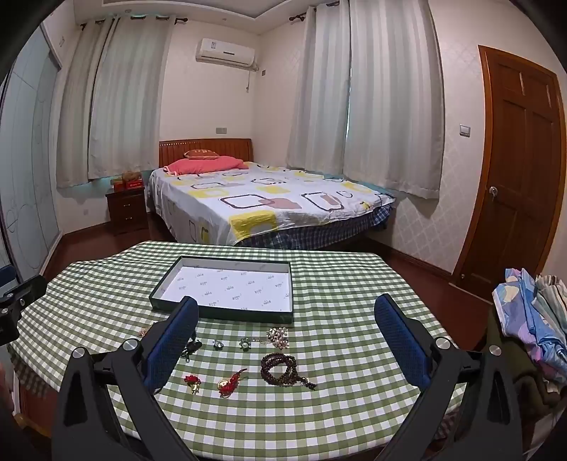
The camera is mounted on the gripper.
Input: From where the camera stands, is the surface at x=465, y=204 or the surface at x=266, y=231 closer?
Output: the surface at x=266, y=231
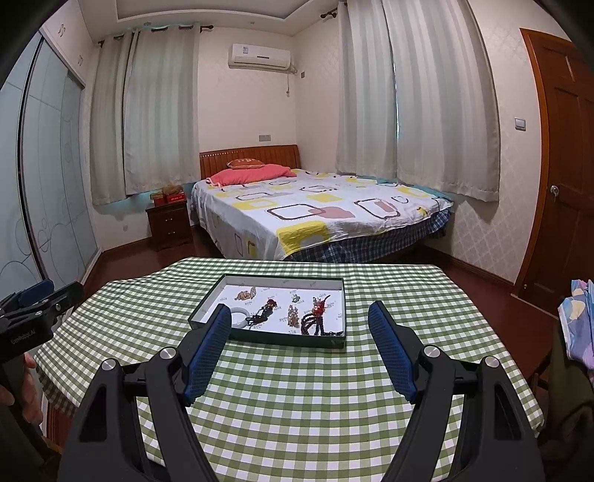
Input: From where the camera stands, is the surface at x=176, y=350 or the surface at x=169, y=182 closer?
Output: the surface at x=176, y=350
